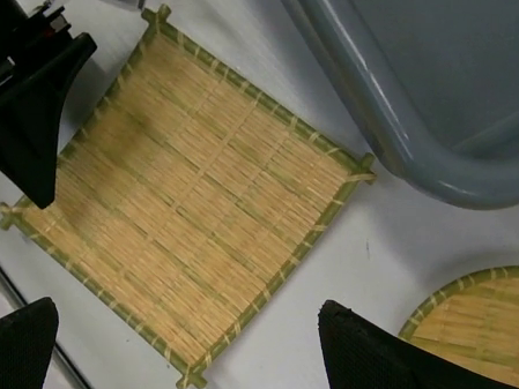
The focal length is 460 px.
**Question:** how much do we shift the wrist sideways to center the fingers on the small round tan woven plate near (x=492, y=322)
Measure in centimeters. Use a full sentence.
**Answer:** The horizontal offset in the image from the tool tip to the small round tan woven plate near (x=492, y=322) is 20.7 cm to the right.

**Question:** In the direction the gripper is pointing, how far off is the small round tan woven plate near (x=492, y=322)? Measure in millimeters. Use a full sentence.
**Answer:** The along-axis distance from the fingertips to the small round tan woven plate near (x=492, y=322) works out to 84 mm.

